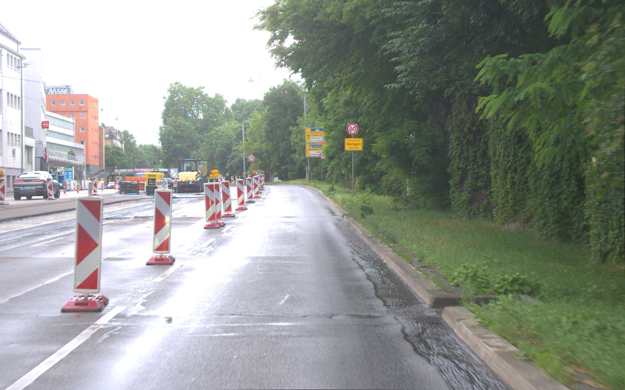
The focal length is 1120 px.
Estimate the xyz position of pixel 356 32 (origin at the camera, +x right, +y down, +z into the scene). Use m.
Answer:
(1.44, -4.86, 34.33)

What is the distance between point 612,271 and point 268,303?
18.9 ft

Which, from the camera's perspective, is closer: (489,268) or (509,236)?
(489,268)

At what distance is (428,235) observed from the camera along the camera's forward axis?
75.5 ft

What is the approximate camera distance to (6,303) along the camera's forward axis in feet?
41.4

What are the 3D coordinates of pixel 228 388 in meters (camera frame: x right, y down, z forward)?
(-0.59, 1.42, 8.03)

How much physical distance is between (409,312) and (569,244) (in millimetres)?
9877

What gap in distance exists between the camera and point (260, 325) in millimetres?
11255

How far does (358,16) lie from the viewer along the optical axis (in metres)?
29.2

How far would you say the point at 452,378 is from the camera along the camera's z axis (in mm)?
8374

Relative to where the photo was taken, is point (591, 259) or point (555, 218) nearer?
point (591, 259)

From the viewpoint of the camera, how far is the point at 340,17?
1263 inches

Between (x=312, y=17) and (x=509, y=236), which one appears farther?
(x=312, y=17)

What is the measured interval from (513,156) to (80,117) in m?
15.8

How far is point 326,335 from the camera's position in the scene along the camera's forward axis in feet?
34.8

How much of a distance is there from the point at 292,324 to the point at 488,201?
65.8 feet

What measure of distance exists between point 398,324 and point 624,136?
2.93 meters

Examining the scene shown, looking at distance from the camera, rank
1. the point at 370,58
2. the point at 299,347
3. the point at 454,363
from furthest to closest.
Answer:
the point at 370,58
the point at 299,347
the point at 454,363

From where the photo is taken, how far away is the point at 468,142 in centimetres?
3152

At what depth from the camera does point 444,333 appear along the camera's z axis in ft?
34.7

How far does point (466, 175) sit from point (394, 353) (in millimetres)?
22257

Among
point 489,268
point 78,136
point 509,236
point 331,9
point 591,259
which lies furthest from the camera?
point 331,9

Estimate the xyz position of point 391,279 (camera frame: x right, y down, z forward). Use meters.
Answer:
(1.16, 1.26, 16.06)
